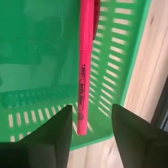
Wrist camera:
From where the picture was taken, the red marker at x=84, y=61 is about 121mm away.
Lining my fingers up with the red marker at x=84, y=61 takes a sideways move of 5mm left.
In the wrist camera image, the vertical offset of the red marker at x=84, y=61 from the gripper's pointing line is 31mm up.
